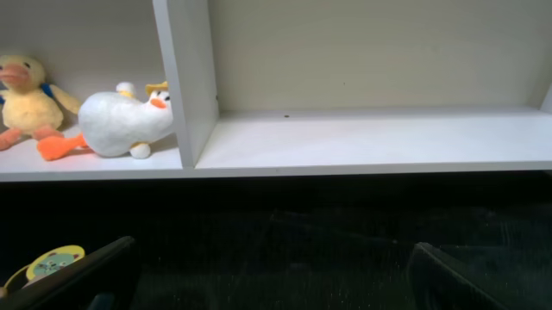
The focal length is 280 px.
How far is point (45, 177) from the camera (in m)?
0.320
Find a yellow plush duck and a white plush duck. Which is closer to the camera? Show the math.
Yellow plush duck: pixel (31, 112), depth ≈ 38.0 cm
White plush duck: pixel (123, 124), depth ≈ 31.9 cm
Comparison: 31.9 < 38.0
Closer: white plush duck
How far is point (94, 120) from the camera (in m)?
0.316
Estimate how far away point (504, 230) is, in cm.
32.8
